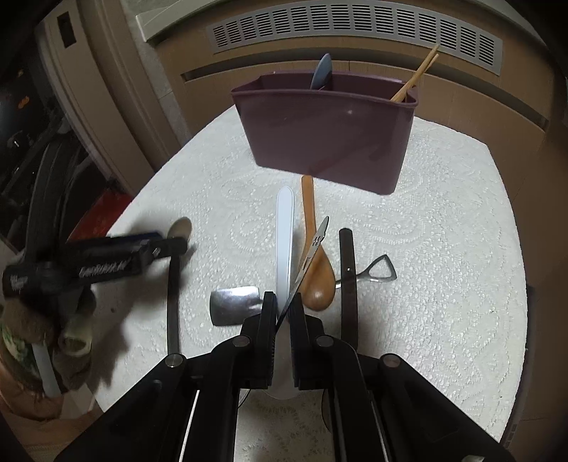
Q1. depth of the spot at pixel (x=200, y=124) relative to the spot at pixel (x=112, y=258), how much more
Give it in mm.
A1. 457

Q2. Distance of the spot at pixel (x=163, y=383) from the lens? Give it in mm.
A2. 53

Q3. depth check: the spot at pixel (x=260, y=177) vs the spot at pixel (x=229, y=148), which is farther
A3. spot at pixel (x=229, y=148)

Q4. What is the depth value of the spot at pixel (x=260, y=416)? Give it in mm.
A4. 118

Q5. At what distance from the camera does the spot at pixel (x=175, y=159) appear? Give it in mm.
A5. 334

